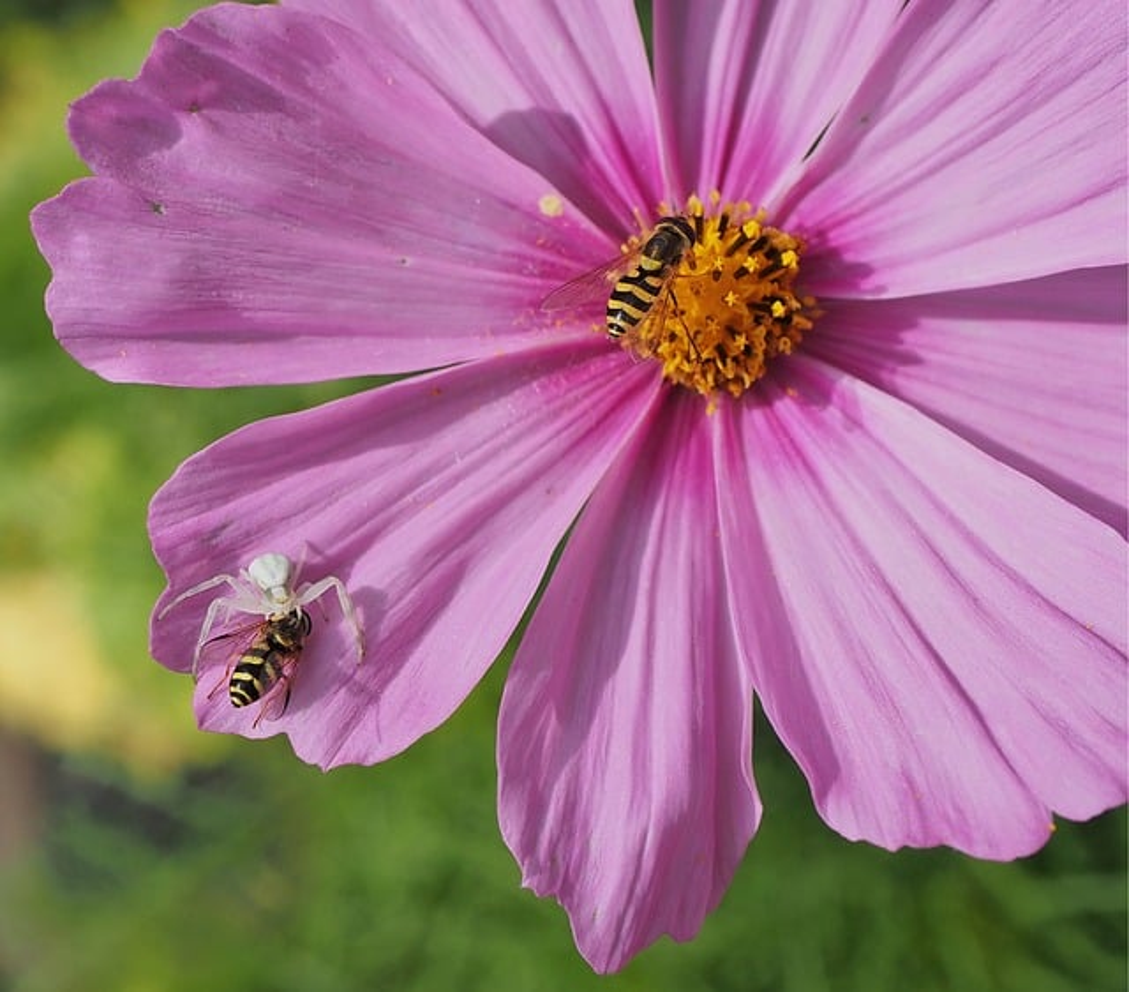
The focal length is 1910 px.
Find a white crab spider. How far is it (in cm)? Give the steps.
Location: (267, 597)
Edges: (157, 615), (350, 597)
Size in the image = √((350 − 157)² + (615 − 597)²) = 194 px
True size ≈ 1.4 cm
Distance from the camera = focal length × true size ÷ size in the image = 1910 × 1.4 ÷ 194 = 13.8 cm
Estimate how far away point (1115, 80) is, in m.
0.128
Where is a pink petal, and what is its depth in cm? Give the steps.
Location: (630, 706)
Edges: (614, 966), (678, 394)
Size in the image = √((678 − 614)² + (966 − 394)²) = 576 px
True size ≈ 4.2 cm
Distance from the camera = focal length × true size ÷ size in the image = 1910 × 4.2 ÷ 576 = 13.9 cm
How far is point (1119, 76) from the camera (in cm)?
12.8
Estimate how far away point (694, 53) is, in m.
0.141
